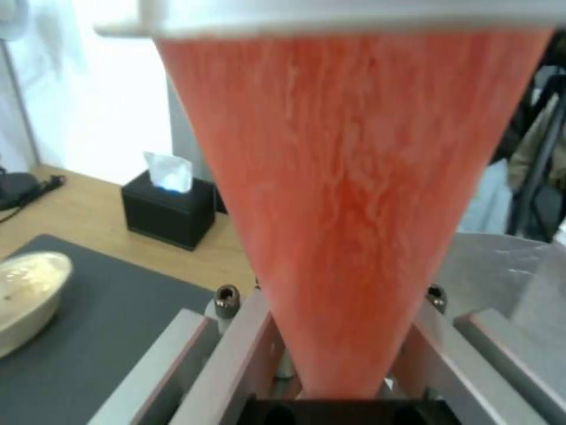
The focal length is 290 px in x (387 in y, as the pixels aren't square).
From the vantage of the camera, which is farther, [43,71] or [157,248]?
[43,71]

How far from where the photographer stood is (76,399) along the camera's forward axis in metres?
0.460

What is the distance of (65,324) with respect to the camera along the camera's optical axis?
55.5 centimetres

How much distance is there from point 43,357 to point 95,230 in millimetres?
313

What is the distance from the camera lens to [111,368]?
1.643 feet

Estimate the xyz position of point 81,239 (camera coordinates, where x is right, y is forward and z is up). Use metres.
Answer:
(-0.522, 0.732, -0.054)

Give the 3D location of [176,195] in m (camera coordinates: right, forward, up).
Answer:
(-0.276, 0.737, 0.032)

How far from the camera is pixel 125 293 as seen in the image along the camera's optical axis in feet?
2.039

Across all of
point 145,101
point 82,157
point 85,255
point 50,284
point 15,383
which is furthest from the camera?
point 82,157

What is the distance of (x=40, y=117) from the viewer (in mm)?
929

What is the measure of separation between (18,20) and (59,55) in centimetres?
16.0

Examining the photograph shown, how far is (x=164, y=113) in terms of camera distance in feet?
2.645

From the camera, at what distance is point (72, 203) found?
2.742 ft

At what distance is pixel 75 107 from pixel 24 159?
278mm

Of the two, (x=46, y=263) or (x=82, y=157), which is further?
(x=82, y=157)

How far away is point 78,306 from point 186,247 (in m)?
0.243

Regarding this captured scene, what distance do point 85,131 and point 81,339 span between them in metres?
0.576

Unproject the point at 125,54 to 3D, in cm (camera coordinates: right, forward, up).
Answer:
(-42.9, 77.2, 32.1)

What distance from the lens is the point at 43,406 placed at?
1.474ft

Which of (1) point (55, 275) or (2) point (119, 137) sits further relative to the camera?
(2) point (119, 137)

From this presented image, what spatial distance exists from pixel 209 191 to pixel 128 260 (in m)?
0.234

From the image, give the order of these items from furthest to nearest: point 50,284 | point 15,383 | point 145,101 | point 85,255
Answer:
point 145,101
point 85,255
point 50,284
point 15,383

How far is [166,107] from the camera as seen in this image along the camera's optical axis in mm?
799
